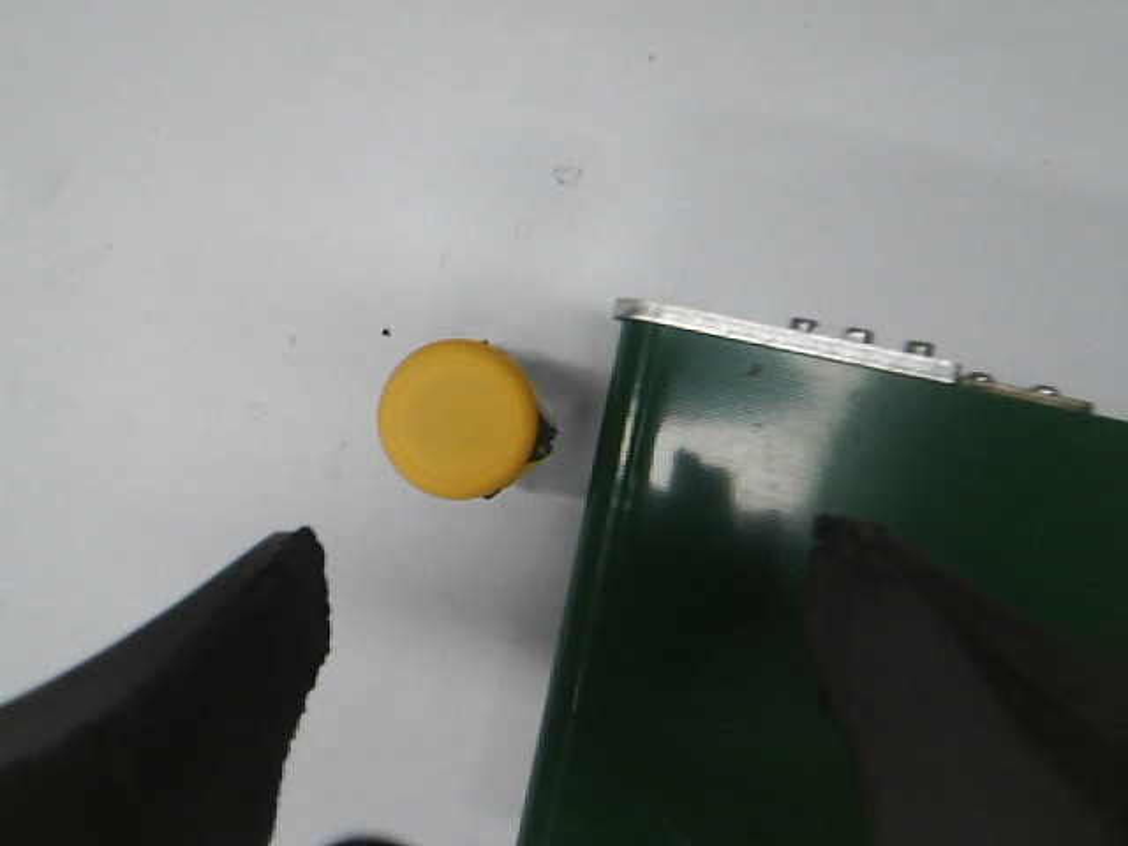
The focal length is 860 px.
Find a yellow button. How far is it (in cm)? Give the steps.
Location: (460, 415)
Edges: (378, 419), (538, 419)
Size in the image = 538 - 378 = 160 px
Actual size ~ 3.8 cm
Distance = focal length * actual size / size in the image = 860 * 3.8 / 160 = 20.4 cm
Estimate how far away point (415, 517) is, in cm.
27.8
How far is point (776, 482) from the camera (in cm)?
20.7
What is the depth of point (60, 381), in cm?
28.4
